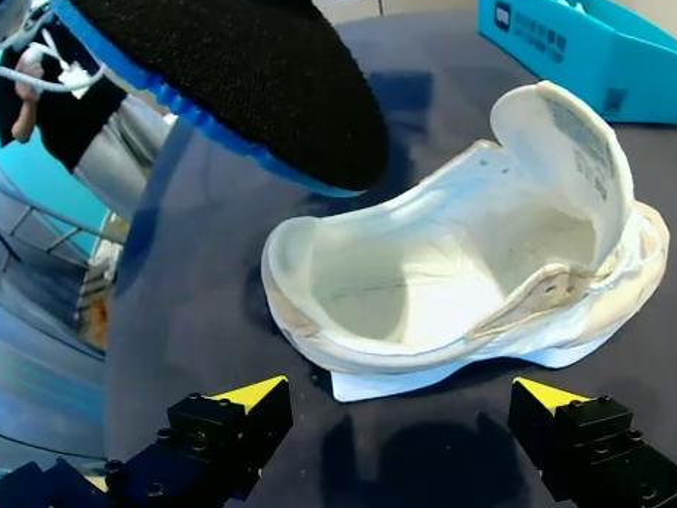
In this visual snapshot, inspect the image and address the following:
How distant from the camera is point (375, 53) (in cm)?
46.9

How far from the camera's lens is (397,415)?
7.11 inches

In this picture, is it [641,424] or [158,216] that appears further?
[158,216]

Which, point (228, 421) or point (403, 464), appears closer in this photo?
point (228, 421)

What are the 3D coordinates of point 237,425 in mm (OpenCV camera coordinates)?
(-29, 44, 70)

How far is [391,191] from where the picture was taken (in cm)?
27.9

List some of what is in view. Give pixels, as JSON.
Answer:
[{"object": "insole", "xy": [222, 44]}]

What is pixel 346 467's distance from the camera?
0.170 metres

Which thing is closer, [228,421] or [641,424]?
[228,421]

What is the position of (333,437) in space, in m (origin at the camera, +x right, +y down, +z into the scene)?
(-0.009, 0.124, 0.184)

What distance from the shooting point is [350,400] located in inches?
7.37

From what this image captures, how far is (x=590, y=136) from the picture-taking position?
6.8cm

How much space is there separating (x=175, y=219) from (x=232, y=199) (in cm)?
8.9

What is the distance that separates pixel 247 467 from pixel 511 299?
0.105 meters

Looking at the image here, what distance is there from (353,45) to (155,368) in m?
0.613

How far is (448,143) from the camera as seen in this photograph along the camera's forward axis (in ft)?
0.972

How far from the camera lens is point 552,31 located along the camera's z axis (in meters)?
0.261

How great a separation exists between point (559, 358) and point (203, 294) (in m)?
0.301
